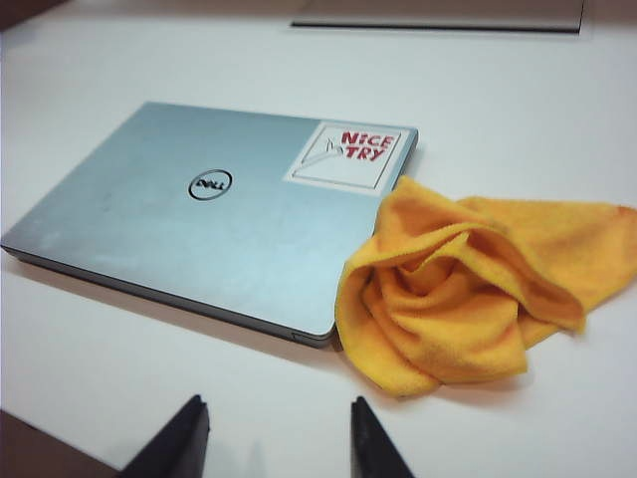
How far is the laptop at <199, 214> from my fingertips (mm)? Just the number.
310
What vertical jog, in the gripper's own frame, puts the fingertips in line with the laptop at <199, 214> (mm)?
103 down
